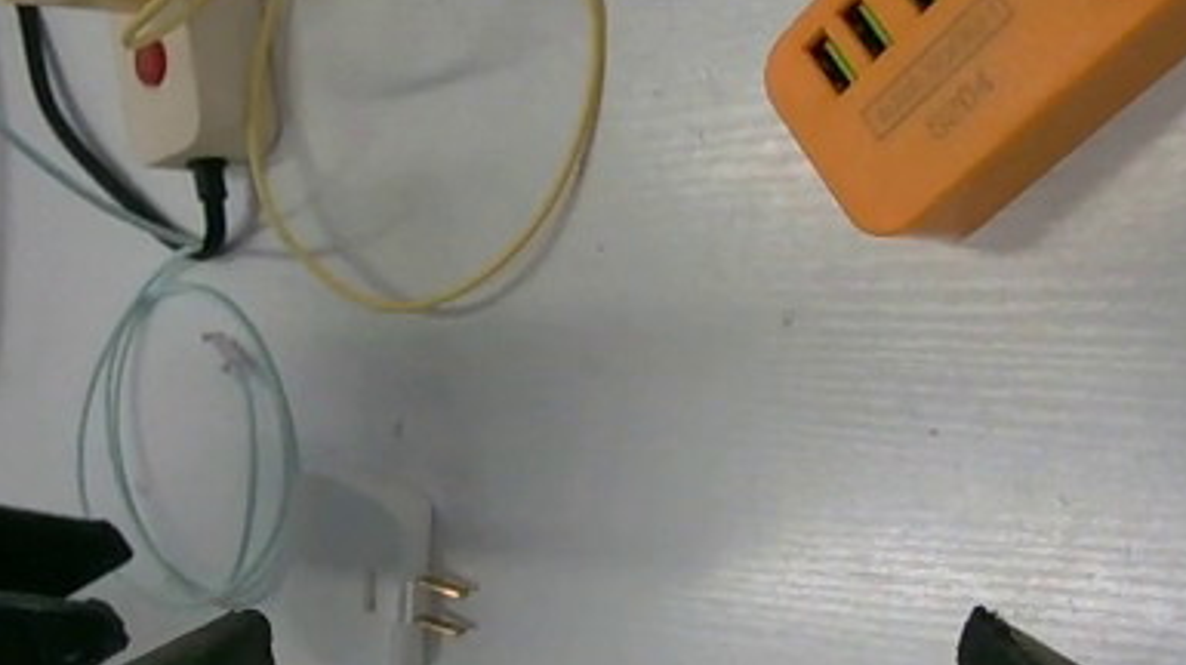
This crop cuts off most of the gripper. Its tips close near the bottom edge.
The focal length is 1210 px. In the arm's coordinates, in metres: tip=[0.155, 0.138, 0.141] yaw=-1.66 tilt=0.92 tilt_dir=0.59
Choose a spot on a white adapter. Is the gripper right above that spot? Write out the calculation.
White adapter: pixel (371, 592)
Spot straight below the gripper: (1049, 478)
Gap right in the picture ≈ -0.209 m
Gap up in the picture ≈ -0.061 m
Picture right, in the arm's axes = (cos(yaw), sin(yaw)) = (cos(-1.66), sin(-1.66)) = (-0.089, -0.996)
Picture up, in the arm's axes = (-sin(yaw), cos(yaw)) = (0.996, -0.089)
Move = gap right × picture right + gap up × picture up = -0.209 × (-0.089, -0.996) + (-0.061) × (0.996, -0.089) = (-0.042, 0.214) m
New position = tip + move = (0.155, 0.138) + (-0.042, 0.214) = (0.113, 0.352) m
Distance to move = √((-0.042)² + 0.214²) = 0.218 m
Lined up (within 0.02 m)? 0.218 ≥ 0.02, so no
